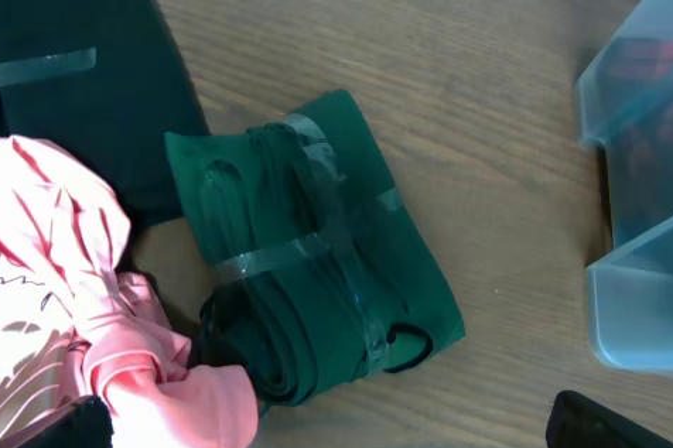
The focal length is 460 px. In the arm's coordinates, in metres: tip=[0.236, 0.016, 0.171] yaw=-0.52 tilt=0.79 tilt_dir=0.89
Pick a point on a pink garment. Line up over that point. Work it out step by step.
Pink garment: pixel (10, 327)
Where the gripper would land: (272, 411)
Gap right in the picture ~ -0.129 m
Gap up in the picture ~ 0.038 m
Picture right, in the arm's axes = (cos(yaw), sin(yaw)) = (cos(-0.52), sin(-0.52)) = (0.868, -0.497)
Picture up, in the arm's axes = (-sin(yaw), cos(yaw)) = (0.497, 0.868)
Move = gap right * picture right + gap up * picture up = -0.129 * (0.868, -0.497) + 0.038 * (0.497, 0.868) = (-0.093, 0.097) m
Goal = tip + move = (0.236, 0.016) + (-0.093, 0.097) = (0.143, 0.113) m
Distance to move = sqrt((-0.093)**2 + 0.097**2) = 0.134 m
Lined up to begin with (within 0.02 m)? 0.134 >= 0.02, so no
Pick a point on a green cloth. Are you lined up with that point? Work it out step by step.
Green cloth: pixel (296, 318)
Where the gripper would land: (272, 411)
Gap right in the picture ~ 0.010 m
Gap up in the picture ~ 0.046 m
Picture right, in the arm's axes = (cos(yaw), sin(yaw)) = (cos(-0.52), sin(-0.52)) = (0.868, -0.497)
Picture up, in the arm's axes = (-sin(yaw), cos(yaw)) = (0.497, 0.868)
Move = gap right * picture right + gap up * picture up = 0.010 * (0.868, -0.497) + 0.046 * (0.497, 0.868) = (0.032, 0.035) m
Goal = tip + move = (0.236, 0.016) + (0.032, 0.035) = (0.268, 0.051) m
Distance to move = sqrt(0.032**2 + 0.035**2) = 0.047 m
Lined up (within 0.02 m)? 0.047 >= 0.02, so no
